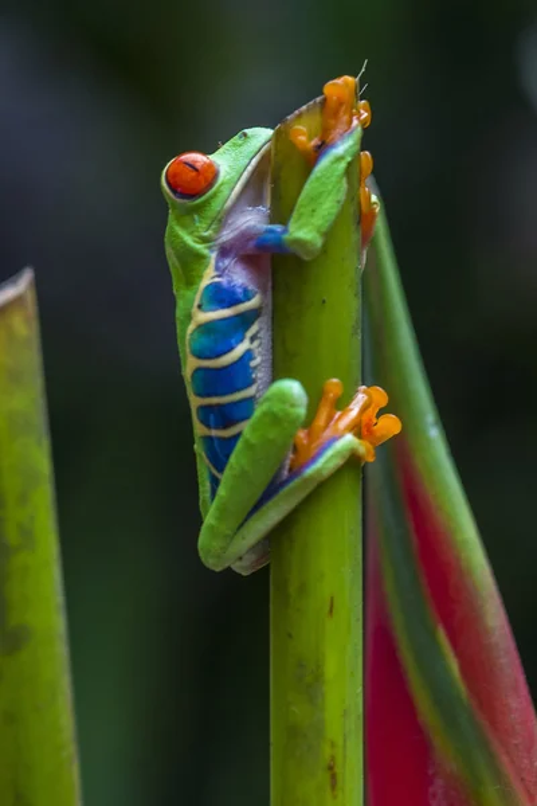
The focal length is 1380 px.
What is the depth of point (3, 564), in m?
0.104
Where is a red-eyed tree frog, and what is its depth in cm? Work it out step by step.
Pixel: (243, 331)
Endpoints: (247, 572), (263, 129)
Size in pixels = √((263 − 247)² + (572 − 129)²) = 443 px
True size ≈ 5.3 cm
Depth = focal length × true size / size in pixels = 1380 × 5.3 / 443 = 16.5 cm
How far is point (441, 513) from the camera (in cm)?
13.9
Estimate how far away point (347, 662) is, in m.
0.130
